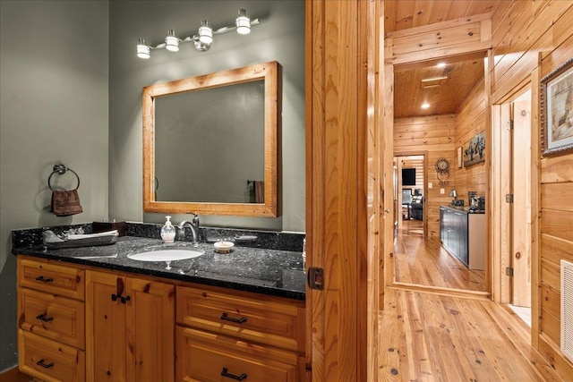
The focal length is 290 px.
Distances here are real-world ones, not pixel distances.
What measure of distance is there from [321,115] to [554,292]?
2.19 metres

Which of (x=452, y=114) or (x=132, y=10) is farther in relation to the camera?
(x=452, y=114)

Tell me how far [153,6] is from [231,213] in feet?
5.59

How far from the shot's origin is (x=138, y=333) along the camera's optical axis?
54.8 inches

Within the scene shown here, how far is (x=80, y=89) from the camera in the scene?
221 cm

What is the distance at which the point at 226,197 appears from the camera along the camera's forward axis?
1.97m

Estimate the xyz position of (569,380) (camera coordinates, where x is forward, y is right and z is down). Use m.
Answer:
(1.75, 1.70, 1.14)

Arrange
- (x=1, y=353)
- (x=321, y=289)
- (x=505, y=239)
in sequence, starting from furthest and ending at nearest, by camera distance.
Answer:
(x=505, y=239), (x=1, y=353), (x=321, y=289)

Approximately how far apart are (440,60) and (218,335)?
355cm

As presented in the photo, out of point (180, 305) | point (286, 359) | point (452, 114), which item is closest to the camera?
point (286, 359)

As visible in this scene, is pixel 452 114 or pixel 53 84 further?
pixel 452 114

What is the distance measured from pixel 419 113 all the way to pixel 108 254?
6.85 metres

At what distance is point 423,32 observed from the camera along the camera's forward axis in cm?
331

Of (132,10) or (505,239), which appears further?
(505,239)

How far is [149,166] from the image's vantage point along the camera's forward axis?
2215 millimetres

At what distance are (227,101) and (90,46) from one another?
1.27 meters

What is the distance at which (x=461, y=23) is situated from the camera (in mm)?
3164

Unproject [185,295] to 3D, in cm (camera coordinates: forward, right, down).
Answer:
(128, -44, 46)

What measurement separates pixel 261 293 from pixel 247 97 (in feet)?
4.23

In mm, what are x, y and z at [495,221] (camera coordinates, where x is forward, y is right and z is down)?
(3035, 2168, 316)

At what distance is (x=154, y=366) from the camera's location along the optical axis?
134 centimetres

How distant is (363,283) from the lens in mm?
763

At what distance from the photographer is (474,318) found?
2.64 m
